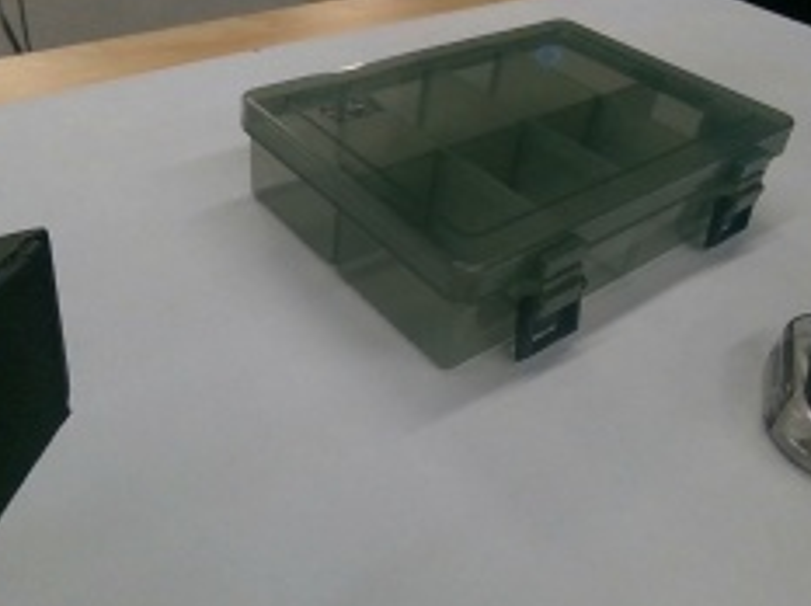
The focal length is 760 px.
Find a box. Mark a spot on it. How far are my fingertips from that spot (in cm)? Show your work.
Where the fingertips would meet: at (424, 286), depth ≈ 11.2 cm
Box: at (492, 165), depth ≈ 28.6 cm
Ahead = object depth - fingertip depth = 28.6 - 11.2 = 17.4 cm
Right of the fingertips ≈ 4.3 cm
Down from the fingertips ≈ -3.6 cm
Total distance = sqrt(ahead^2 + right^2 + down^2) = sqrt(17.4^2 + 4.3^2 + (-3.6)^2) = 18.3 cm
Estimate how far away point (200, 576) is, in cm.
18.7
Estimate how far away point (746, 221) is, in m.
0.322
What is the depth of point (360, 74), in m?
0.324
